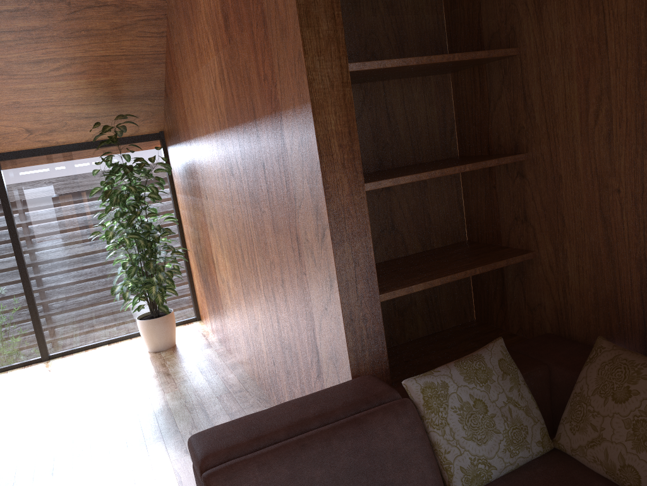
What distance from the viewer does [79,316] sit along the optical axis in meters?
4.32

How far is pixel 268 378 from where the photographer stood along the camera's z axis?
2.95 m

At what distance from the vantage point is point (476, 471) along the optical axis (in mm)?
1548

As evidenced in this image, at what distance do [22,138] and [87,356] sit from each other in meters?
1.63

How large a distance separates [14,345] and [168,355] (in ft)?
4.00

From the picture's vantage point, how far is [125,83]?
376 centimetres

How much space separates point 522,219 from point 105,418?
242 cm

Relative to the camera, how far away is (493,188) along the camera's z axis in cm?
231

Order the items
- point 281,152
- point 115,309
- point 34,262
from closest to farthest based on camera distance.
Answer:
point 281,152, point 34,262, point 115,309

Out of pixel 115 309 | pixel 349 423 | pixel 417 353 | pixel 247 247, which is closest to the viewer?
pixel 349 423

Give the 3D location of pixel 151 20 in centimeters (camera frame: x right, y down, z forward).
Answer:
(-108, -135, 335)

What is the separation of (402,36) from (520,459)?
163 cm

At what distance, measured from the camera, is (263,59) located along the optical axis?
2014 millimetres

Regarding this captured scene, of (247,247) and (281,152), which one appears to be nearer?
(281,152)

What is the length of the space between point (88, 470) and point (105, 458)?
10cm

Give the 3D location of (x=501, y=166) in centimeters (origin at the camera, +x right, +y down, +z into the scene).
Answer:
(67, -32, 223)

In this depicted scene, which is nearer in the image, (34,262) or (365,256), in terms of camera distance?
(365,256)

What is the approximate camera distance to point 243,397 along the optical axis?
3098mm

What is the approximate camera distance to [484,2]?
2.13 metres

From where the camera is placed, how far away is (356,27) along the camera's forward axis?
220 centimetres

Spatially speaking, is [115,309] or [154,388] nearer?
[154,388]

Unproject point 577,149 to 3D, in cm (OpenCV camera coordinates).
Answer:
(82, -33, 188)

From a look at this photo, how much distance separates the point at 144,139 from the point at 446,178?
109 inches
